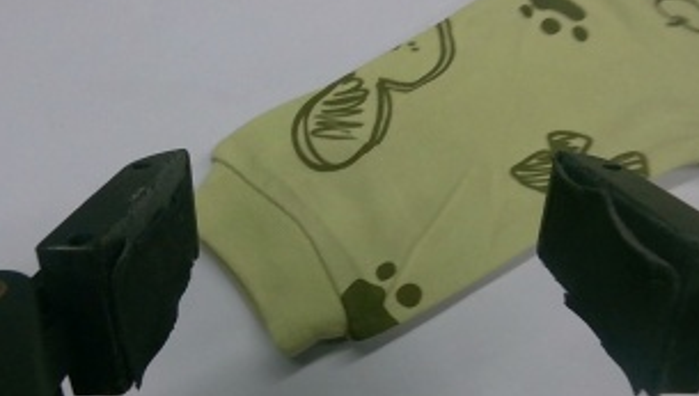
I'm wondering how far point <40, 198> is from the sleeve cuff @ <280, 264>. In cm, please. 9 centimetres.
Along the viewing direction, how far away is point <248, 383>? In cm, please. 14 centimetres.
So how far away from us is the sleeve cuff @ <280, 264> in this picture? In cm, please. 15 centimetres.
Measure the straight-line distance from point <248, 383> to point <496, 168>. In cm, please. 11 centimetres.
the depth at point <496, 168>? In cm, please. 17 centimetres.
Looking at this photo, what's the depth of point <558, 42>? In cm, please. 20 centimetres.
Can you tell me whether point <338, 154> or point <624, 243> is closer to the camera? Point <624, 243>.
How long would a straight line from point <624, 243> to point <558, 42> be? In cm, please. 14 centimetres.
